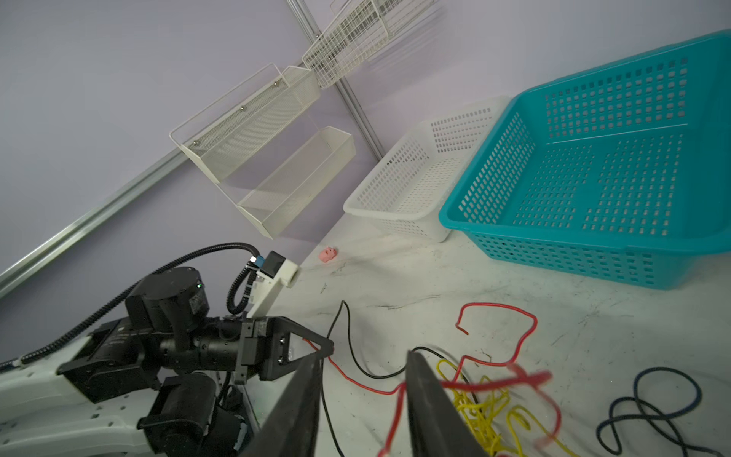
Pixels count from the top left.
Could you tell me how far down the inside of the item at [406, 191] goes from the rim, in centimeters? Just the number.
9.7
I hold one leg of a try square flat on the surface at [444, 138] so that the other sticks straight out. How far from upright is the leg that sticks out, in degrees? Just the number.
75
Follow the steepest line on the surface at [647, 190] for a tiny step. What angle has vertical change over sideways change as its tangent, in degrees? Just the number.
4
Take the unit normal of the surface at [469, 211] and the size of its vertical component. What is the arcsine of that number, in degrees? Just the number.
13
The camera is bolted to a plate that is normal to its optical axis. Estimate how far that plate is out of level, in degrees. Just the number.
61
